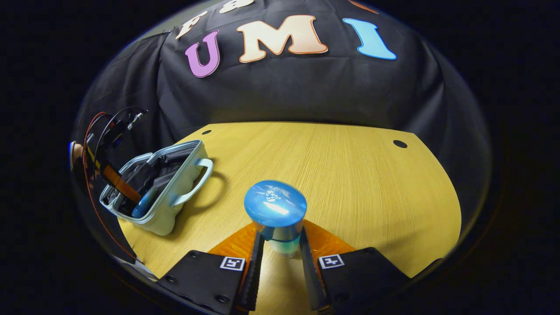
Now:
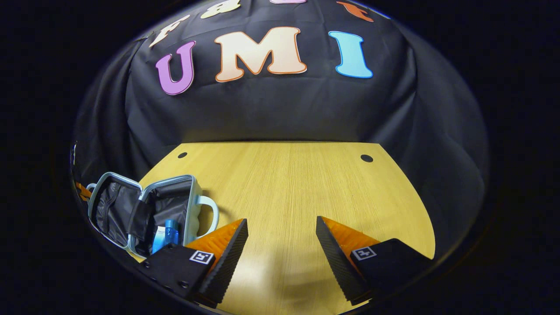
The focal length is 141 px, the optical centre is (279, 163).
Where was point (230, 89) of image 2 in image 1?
[254, 69]
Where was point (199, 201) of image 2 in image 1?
[200, 163]
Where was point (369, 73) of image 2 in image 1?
[392, 55]
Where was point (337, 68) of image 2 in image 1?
[359, 49]
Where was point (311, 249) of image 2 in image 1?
hidden
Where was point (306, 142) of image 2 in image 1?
[333, 124]
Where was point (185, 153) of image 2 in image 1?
[209, 130]
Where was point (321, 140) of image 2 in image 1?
[350, 123]
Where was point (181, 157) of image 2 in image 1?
[205, 134]
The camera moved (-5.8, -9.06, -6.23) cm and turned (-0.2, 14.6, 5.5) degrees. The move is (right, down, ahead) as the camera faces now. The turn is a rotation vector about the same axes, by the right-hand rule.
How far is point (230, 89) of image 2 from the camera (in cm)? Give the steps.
Same point in image 1: (254, 69)
Lens distortion: too large to triangulate
Estimated depth ≈ 48.0 cm
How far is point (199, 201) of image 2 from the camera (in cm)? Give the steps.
Same point in image 1: (200, 163)
Lens distortion: too large to triangulate
Estimated depth ≈ 31.2 cm
